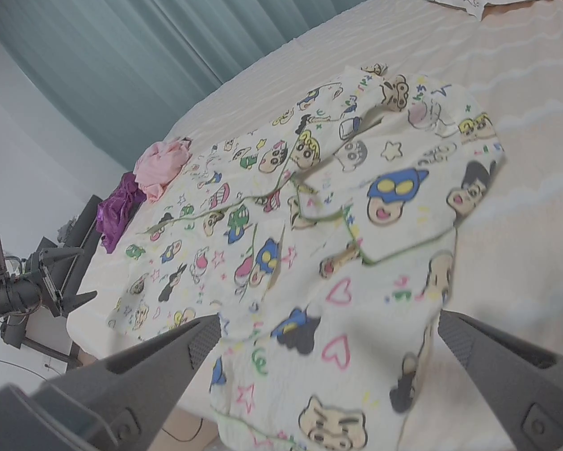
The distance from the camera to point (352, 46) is 44 cm.
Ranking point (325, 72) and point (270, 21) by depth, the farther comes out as point (270, 21).
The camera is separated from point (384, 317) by 13 cm.
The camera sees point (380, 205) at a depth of 16 cm.
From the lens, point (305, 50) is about 67 cm away.
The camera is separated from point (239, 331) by 20 cm.
